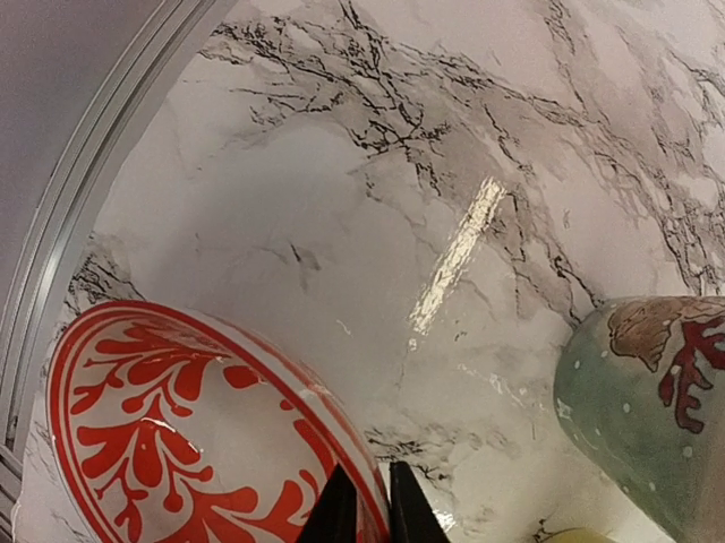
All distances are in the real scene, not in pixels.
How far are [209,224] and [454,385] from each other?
0.114 m

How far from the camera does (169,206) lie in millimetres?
135

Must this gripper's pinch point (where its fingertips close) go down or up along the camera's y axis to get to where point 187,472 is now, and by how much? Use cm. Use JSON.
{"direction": "down", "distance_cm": 2.6}

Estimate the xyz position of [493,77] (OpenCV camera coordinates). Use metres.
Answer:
(0.052, -0.086, 0.141)

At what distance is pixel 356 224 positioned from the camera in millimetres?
140

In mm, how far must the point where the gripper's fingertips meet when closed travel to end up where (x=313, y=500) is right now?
54

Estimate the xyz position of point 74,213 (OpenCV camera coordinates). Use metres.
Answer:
(-0.139, -0.031, 0.141)

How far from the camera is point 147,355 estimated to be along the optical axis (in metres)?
0.126

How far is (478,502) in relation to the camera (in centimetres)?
14.7

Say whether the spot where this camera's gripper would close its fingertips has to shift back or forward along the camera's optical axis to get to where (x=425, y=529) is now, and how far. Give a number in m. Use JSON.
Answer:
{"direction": "back", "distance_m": 0.031}

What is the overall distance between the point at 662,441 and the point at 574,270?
86 millimetres

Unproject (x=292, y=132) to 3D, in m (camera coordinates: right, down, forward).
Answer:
(-0.029, -0.056, 0.137)

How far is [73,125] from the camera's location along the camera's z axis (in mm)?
149

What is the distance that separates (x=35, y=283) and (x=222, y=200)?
11.3 cm

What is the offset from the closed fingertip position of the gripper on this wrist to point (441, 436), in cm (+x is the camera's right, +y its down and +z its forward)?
(2.8, 1.1, 5.2)

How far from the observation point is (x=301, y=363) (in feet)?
0.460

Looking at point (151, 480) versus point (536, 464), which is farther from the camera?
point (536, 464)

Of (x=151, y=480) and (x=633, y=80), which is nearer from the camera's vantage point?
(x=151, y=480)

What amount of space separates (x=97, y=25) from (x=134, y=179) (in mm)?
108

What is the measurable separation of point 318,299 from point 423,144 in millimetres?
71

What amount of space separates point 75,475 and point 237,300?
104 mm

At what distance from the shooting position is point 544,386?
147 mm

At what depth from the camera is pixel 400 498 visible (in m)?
0.072

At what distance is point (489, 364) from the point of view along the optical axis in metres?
0.145
